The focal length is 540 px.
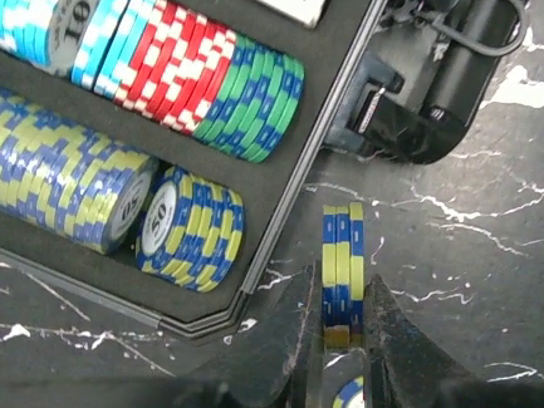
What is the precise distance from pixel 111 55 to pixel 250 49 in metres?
0.044

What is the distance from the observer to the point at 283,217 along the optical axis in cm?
19.6

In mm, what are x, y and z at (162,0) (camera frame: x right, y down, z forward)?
(-35, -67, 189)

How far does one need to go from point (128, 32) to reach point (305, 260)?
0.401 ft

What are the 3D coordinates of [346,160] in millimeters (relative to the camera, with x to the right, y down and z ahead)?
(34, -20, 247)

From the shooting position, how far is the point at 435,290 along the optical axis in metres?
0.248

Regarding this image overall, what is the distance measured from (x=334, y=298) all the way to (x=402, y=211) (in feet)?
0.430

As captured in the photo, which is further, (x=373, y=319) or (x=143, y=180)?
(x=143, y=180)

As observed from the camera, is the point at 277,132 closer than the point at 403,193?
Yes

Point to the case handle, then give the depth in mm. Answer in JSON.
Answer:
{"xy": [470, 28], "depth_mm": 216}

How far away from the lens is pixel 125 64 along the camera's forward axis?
0.603ft

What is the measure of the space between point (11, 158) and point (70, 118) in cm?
2.4

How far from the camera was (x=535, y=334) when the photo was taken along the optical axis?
246 millimetres

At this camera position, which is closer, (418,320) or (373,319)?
(373,319)

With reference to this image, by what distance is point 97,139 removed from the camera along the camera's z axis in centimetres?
19.4

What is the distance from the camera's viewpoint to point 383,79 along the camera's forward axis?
0.197m

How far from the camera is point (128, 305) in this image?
0.666 feet

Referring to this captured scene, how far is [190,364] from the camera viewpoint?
0.257 metres
